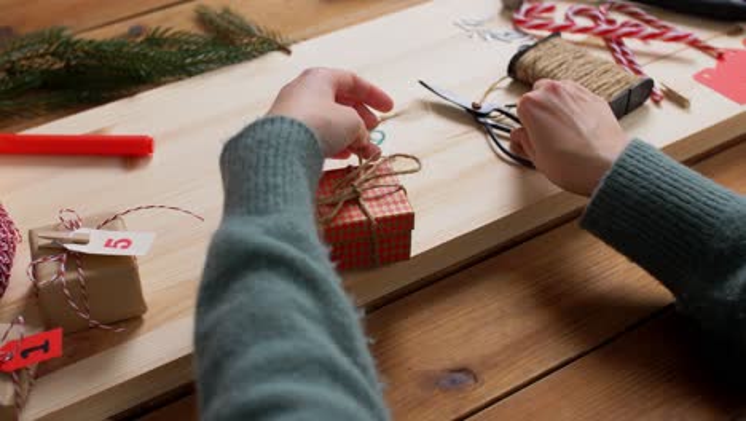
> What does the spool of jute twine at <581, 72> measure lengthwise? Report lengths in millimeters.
112 millimeters
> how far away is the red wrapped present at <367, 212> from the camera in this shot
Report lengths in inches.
34.3 inches
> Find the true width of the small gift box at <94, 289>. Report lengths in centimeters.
8.1 centimeters
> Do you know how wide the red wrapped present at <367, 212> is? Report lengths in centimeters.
6.8 centimeters
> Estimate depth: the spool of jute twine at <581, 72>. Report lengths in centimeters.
101.4 centimeters
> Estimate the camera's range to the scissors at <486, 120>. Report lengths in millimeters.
1014 millimeters
